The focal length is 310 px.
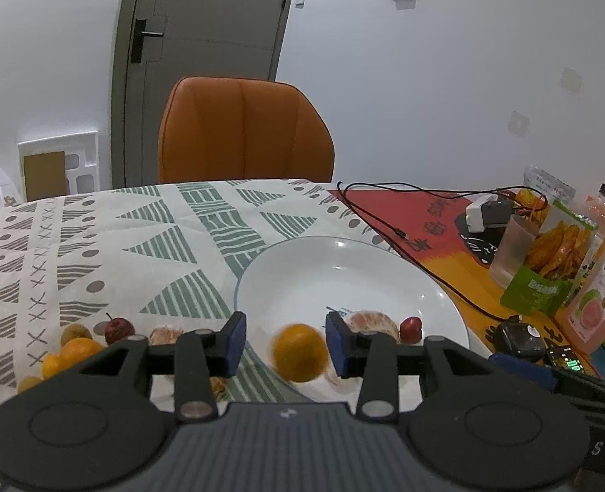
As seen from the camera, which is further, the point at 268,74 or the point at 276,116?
the point at 268,74

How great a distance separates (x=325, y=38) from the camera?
117.8 centimetres

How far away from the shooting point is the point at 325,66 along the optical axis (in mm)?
1223

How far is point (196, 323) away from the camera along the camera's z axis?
0.240m

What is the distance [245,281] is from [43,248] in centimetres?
24.9

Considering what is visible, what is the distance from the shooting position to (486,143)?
707 millimetres

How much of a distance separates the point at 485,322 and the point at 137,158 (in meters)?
1.650

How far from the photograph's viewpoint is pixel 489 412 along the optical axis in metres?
0.052

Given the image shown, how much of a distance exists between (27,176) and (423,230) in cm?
169.4

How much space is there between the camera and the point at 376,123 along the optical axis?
3.460ft

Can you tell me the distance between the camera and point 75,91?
41.66 inches

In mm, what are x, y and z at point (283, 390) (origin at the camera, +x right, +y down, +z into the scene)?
(-13, 104, 207)

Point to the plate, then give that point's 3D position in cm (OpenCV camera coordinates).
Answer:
(311, 275), at (0.9, 3.0, 30.9)

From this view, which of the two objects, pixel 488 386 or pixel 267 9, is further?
pixel 267 9

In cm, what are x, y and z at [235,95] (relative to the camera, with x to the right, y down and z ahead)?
(-16.4, -37.6, 69.5)

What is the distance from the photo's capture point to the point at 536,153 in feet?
1.915

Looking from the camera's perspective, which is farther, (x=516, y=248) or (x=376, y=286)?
(x=516, y=248)

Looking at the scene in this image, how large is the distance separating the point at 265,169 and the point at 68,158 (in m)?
1.170
